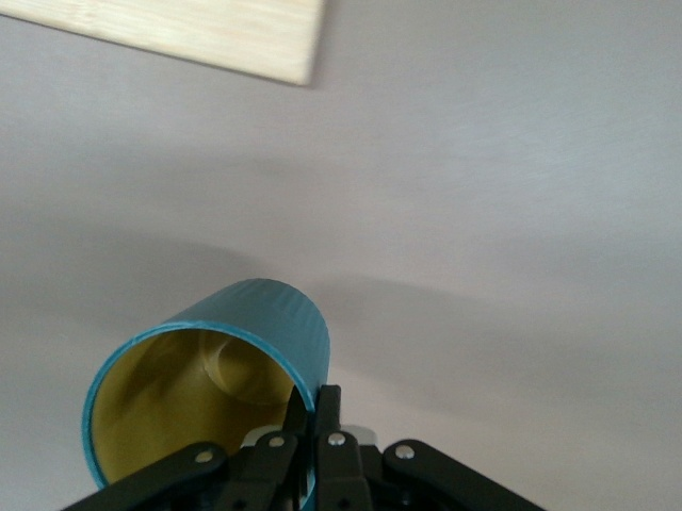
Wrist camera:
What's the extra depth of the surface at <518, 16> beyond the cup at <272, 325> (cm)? 10.5 cm.
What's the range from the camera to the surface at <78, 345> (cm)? Maybe 32.2 cm.
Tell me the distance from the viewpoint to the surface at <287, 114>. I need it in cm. 27.6 cm, roughly.
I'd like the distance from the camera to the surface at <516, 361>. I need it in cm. Roughly 31.4 cm from the viewpoint.
